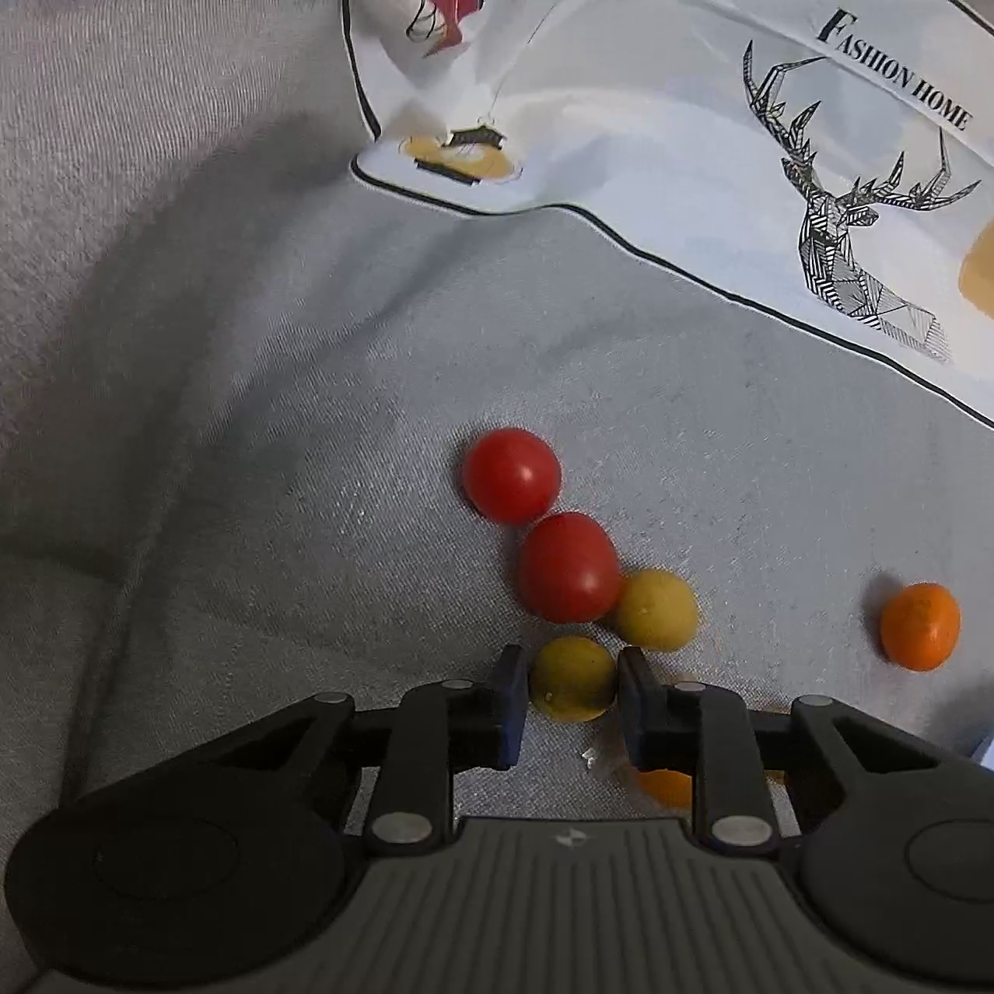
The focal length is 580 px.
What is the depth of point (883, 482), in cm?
26.0
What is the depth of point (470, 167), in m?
0.251
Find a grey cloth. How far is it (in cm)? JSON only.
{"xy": [242, 467], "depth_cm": 17.5}
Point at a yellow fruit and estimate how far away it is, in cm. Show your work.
Pixel: (572, 679)
Edge pixels: (573, 635), (573, 722)
Apparent span = 722 - 635 = 87 px
Actual span ≈ 2.3 cm
Depth = focal length × actual span / apparent span = 580 × 2.3 / 87 = 15.3 cm
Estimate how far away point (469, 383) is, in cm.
20.5
